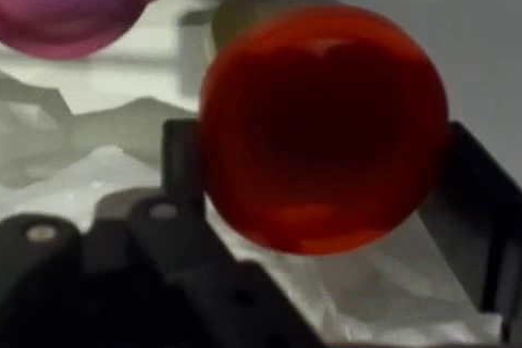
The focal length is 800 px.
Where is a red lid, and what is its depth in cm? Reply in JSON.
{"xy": [323, 97], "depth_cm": 15.8}
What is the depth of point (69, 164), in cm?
24.0
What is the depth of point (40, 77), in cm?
26.8
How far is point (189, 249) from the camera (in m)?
0.114
